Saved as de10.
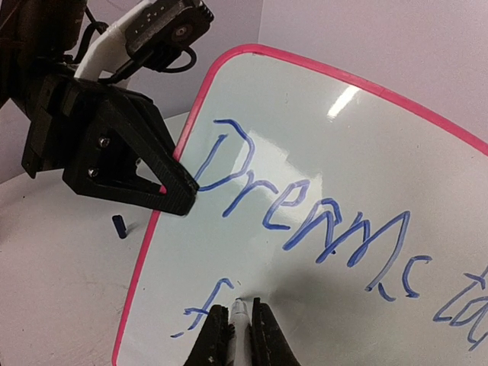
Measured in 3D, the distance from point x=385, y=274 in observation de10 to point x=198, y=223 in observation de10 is 4 inches.
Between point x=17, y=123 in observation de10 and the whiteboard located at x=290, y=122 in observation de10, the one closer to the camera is the whiteboard located at x=290, y=122 in observation de10.
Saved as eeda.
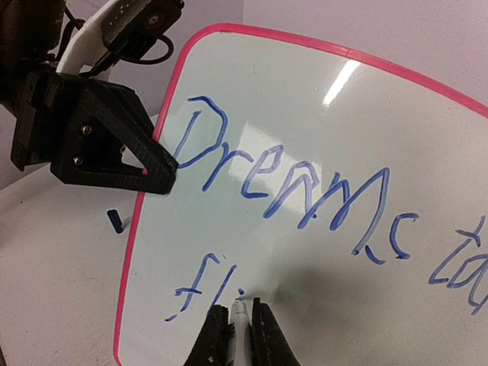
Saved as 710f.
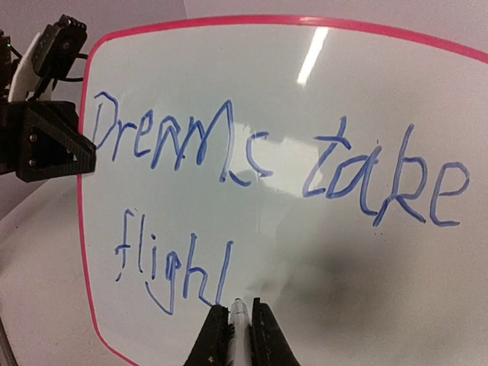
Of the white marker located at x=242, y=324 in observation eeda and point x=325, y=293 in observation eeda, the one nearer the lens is the white marker located at x=242, y=324 in observation eeda.
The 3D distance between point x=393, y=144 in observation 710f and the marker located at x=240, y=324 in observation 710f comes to 4 inches.
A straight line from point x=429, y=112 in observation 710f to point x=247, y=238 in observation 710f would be 5 inches long.
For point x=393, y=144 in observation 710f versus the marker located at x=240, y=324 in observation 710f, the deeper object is point x=393, y=144 in observation 710f.
